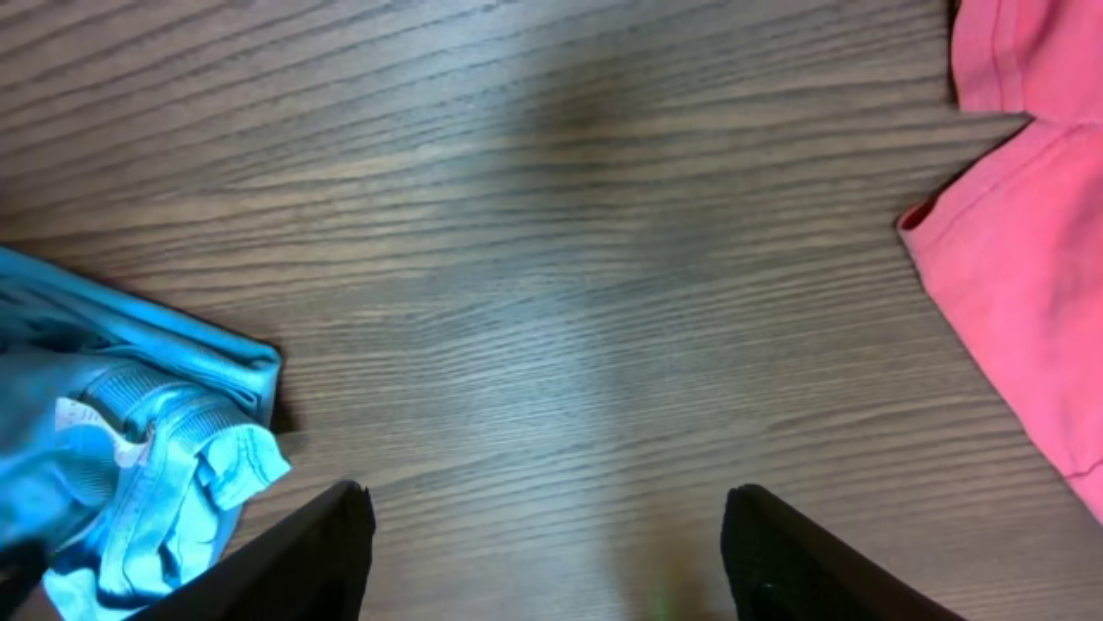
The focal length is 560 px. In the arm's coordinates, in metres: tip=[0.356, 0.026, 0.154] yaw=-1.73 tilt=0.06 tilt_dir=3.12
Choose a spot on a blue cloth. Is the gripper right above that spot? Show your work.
Blue cloth: pixel (109, 359)
Where the gripper would land: (545, 212)
Gap right in the image ≈ -0.194 m
Gap up in the image ≈ -0.060 m
Image right, in the arm's axes = (cos(yaw), sin(yaw)) = (cos(-1.73), sin(-1.73)) = (-0.159, -0.987)
Image up, in the arm's axes = (-sin(yaw), cos(yaw)) = (0.987, -0.159)
Move = gap right × image right + gap up × image up = -0.194 × (-0.159, -0.987) + (-0.060) × (0.987, -0.159) = (-0.028, 0.201) m
Target = tip + move = (0.356, 0.026) + (-0.028, 0.201) = (0.328, 0.227) m
Length of the move = √((-0.028)² + 0.201²) = 0.203 m
Lined up (within 0.02 m)? 0.203 ≥ 0.02, so no
